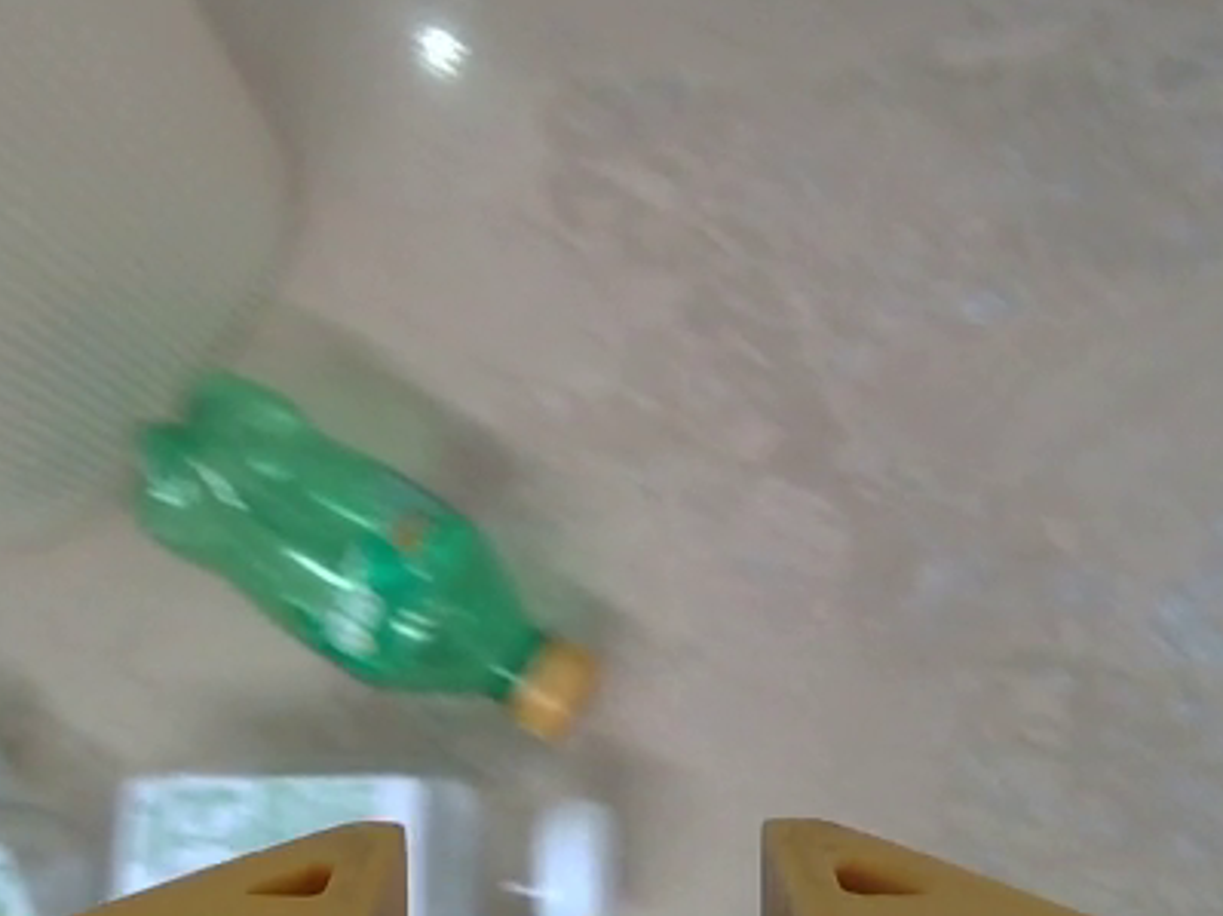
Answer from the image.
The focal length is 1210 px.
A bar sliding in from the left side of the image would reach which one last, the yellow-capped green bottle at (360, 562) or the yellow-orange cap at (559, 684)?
The yellow-orange cap.

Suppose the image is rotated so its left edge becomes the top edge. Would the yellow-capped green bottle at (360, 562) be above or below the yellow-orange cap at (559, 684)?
Above.

